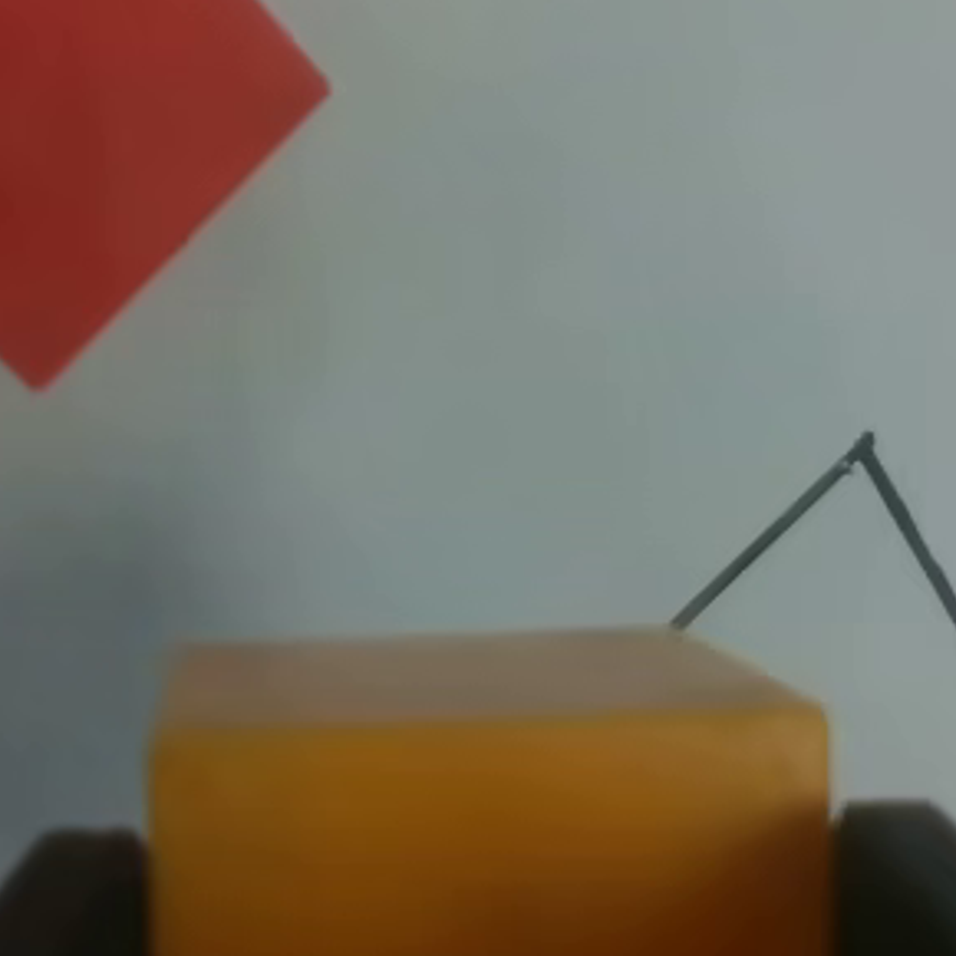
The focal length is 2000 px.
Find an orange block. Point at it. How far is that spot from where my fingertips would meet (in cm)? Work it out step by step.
Where the fingertips would meet: at (447, 915), depth: about 12.0 cm
Orange block: at (489, 891), depth: about 12.2 cm
Ahead = object depth - fingertip depth = 12.2 - 12.0 = 0.2 cm
Right of the fingertips: about 0.3 cm
Down from the fingertips: about -0.1 cm
Distance = sqrt(ahead^2 + right^2 + down^2) = sqrt(0.2^2 + 0.3^2 + (-0.1)^2) = 0.4 cm
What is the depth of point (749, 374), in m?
0.276
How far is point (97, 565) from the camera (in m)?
0.238
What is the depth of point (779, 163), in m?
0.267
